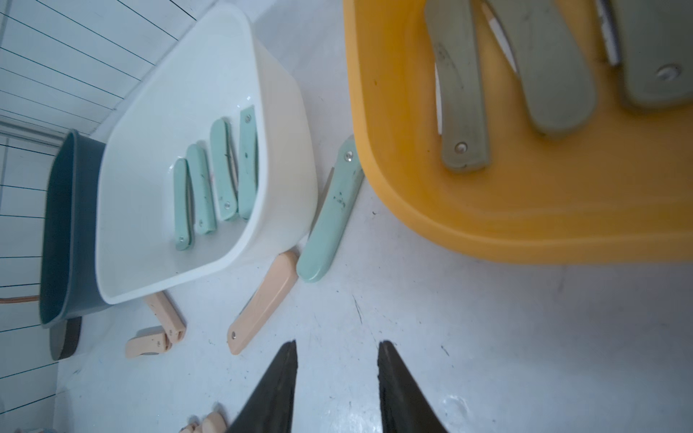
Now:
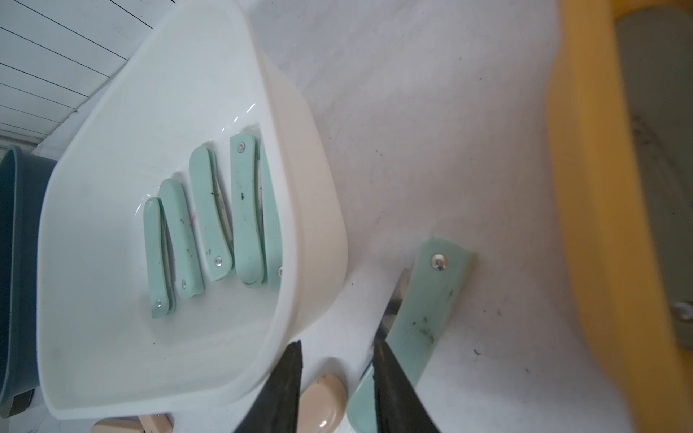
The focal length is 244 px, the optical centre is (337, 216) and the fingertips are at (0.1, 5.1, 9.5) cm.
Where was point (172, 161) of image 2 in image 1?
[196, 131]
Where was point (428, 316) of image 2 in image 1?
[341, 191]
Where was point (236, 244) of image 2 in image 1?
[240, 192]
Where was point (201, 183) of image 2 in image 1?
[218, 147]
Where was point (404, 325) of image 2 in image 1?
[329, 200]
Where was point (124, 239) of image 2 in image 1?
[159, 193]
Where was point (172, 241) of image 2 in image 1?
[194, 191]
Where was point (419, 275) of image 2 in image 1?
[338, 167]
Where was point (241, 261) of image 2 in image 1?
[243, 204]
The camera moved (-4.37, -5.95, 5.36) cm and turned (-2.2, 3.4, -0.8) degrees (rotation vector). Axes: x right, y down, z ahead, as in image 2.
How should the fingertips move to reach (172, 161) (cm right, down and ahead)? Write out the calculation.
Same point in image 1: (196, 131)
Lens distortion: small, but non-square pixels can throw off triangulation
Depth ~ 20.7 cm
Right of the camera ~ -14.1 cm
Down from the camera ~ -4.3 cm
From the fingertips = (right, down, depth) - fingertips = (-14.1, -4.3, 20.7) - (0.1, 5.1, 9.5) = (-14.2, -9.4, 11.2) cm
Between the fingers? no
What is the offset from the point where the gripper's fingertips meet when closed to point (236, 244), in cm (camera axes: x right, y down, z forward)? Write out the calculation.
Same point in image 1: (240, 192)
Lens distortion: small, but non-square pixels can throw off triangulation
Depth ~ 15.9 cm
Right of the camera = (x - centre x) * depth / focal length = (236 - 337) * 15.9 / 244 = -6.6 cm
Down from the camera = (y - centre y) * depth / focal length = (244 - 216) * 15.9 / 244 = 1.8 cm
From the fingertips = (right, down, depth) - fingertips = (-6.6, 1.8, 15.9) - (0.1, 5.1, 9.5) = (-6.7, -3.3, 6.4) cm
Between the fingers? no
